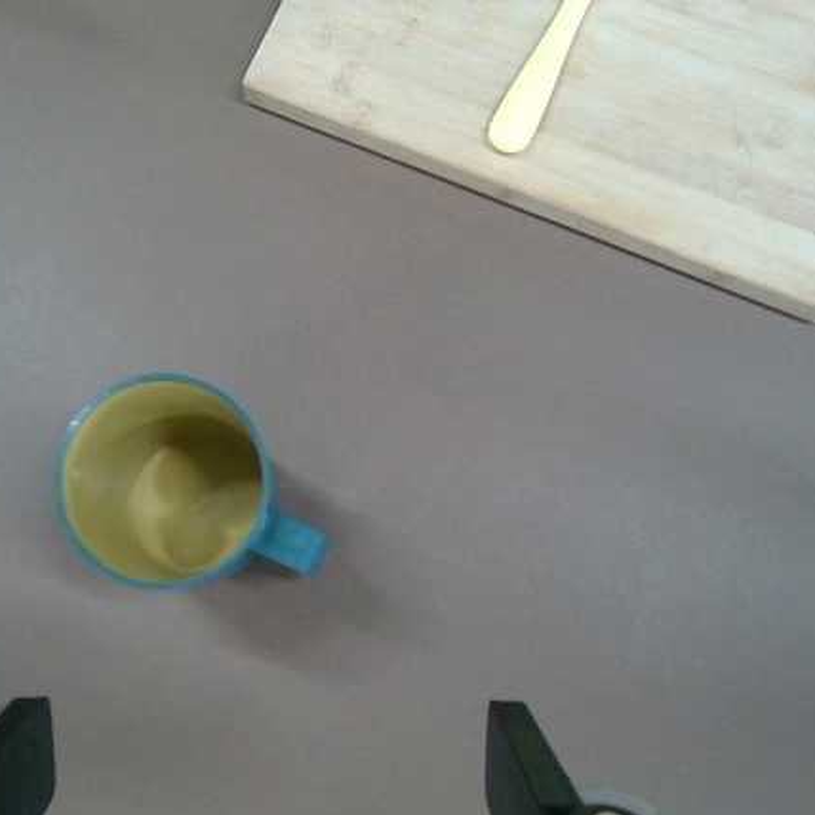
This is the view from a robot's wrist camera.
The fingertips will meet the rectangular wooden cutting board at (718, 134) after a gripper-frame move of 8.7 inches to the right, 8.5 inches up and 9.4 inches forward.
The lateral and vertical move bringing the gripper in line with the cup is 2.6 inches to the left and 1.7 inches up.
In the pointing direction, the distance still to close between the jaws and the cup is 8.3 inches.
